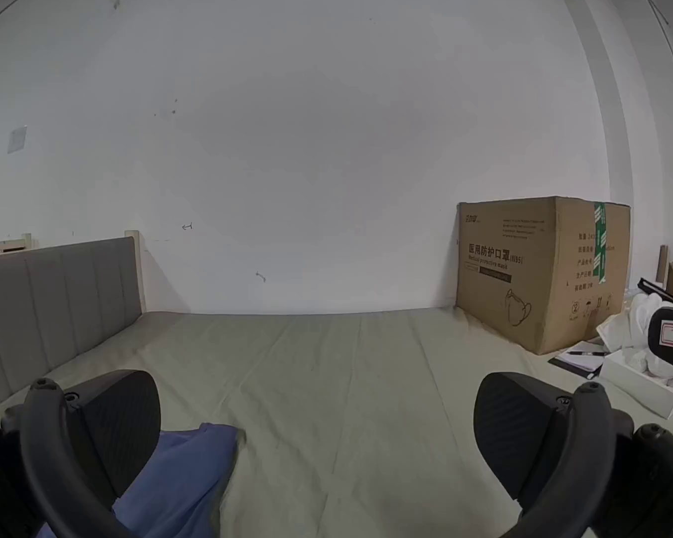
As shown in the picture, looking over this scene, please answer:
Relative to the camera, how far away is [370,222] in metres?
1.22

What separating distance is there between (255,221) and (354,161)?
0.50 metres

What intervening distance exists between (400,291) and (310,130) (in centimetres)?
82.4

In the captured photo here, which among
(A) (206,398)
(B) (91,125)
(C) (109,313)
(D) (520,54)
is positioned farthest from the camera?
(D) (520,54)

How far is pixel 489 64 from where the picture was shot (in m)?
1.12

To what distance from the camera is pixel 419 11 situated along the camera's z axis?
40.71 inches

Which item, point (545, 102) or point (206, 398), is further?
point (545, 102)

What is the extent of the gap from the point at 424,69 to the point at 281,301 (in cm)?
130.2

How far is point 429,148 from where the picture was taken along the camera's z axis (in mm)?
1185

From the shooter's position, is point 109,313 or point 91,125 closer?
point 109,313

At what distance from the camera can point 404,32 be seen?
1.06 metres

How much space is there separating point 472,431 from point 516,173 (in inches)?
51.16

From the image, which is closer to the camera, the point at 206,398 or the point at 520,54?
the point at 206,398

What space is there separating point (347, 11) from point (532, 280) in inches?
57.26

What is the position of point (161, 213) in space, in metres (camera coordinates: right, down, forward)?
(-0.789, -0.236, 1.103)

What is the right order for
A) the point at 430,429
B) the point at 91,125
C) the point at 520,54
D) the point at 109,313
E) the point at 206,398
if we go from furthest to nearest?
the point at 520,54 > the point at 91,125 > the point at 109,313 > the point at 206,398 > the point at 430,429

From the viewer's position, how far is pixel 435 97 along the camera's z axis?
1.14m

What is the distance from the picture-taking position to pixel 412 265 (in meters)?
1.27

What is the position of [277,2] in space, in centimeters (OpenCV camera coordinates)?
(-27.9, -132.8, 96.7)

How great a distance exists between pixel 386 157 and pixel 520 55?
3.764 ft

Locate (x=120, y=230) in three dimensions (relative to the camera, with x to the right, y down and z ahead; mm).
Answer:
(-1028, -159, 1087)

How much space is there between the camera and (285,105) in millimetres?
1086

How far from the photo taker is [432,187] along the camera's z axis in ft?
4.01
